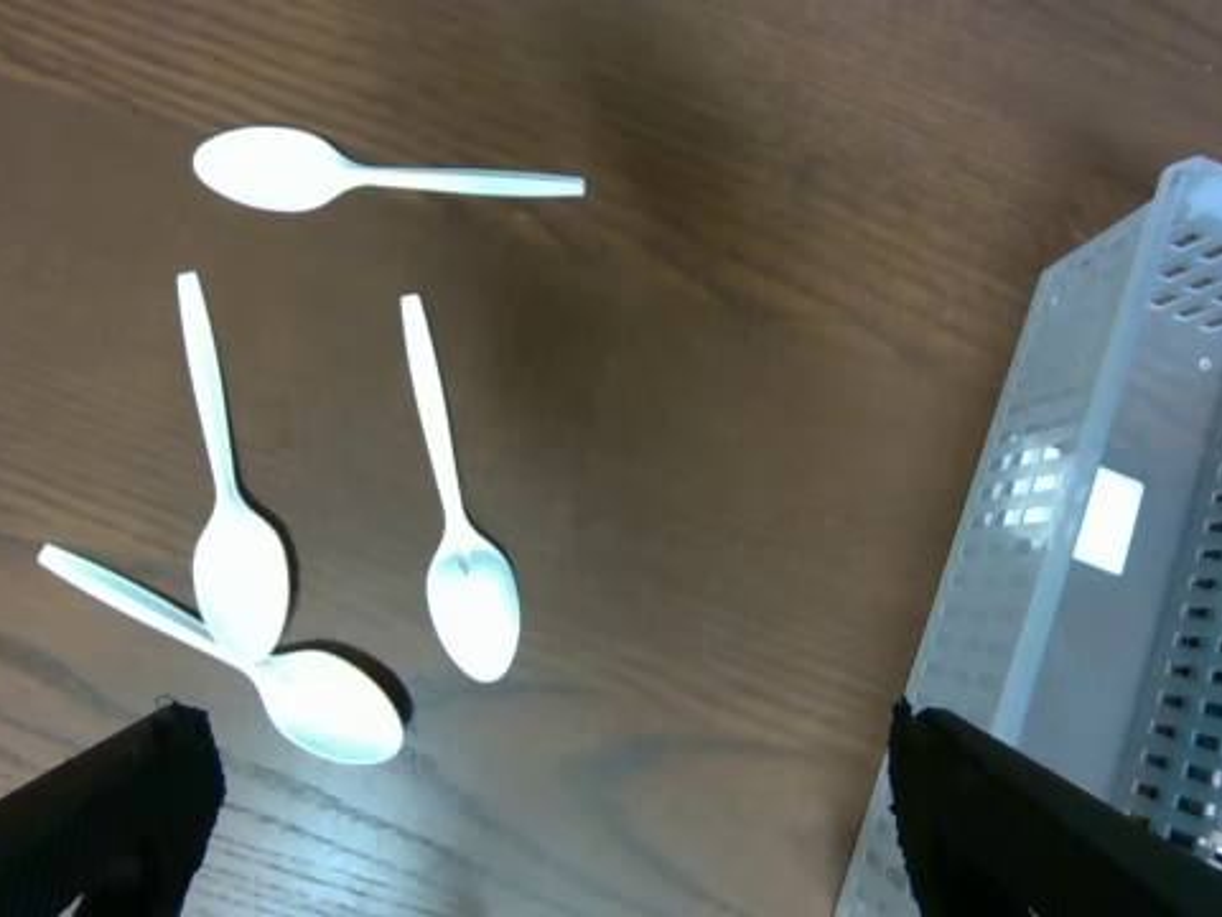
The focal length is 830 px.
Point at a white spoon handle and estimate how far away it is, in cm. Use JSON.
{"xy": [192, 301], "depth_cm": 35.8}
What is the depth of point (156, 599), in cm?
34.0
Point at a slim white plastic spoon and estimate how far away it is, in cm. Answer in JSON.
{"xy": [327, 704], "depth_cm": 33.7}
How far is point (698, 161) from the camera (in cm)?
38.7
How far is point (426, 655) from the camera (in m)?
0.349
